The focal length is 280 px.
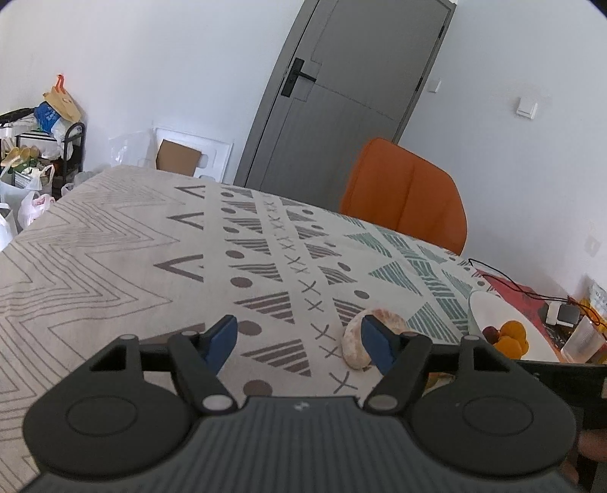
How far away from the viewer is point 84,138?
1194 mm

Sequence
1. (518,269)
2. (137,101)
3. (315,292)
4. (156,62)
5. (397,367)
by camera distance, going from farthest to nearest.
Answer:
(137,101) → (156,62) → (518,269) → (315,292) → (397,367)

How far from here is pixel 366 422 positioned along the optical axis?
52 mm

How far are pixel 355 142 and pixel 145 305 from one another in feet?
5.445

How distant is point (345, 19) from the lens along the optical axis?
3.796 feet

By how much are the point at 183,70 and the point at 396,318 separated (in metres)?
1.562

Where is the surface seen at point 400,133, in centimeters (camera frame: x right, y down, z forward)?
(62.9, -76.3, 160.6)

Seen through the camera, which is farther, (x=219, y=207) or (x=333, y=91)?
(x=333, y=91)

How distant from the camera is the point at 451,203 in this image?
806mm

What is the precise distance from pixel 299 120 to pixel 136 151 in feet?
2.956

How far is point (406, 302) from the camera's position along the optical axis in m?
0.306

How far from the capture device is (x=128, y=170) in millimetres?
337

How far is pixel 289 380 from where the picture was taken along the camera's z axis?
0.170 m

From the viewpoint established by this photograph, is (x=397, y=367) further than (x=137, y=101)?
No

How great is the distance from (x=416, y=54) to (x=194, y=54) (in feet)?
4.300

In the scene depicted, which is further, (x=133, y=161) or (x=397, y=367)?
(x=133, y=161)

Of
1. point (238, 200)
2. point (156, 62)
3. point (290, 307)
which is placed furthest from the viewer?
point (156, 62)

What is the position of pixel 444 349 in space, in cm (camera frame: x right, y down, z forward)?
(5.2, 3.5, 8.8)

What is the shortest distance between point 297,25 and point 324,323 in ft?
5.155

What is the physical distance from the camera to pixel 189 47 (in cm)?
110.8

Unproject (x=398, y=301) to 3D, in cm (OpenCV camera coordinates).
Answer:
(11.0, 5.4, 30.2)

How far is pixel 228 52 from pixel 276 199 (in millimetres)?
1279

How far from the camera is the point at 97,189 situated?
26.8cm
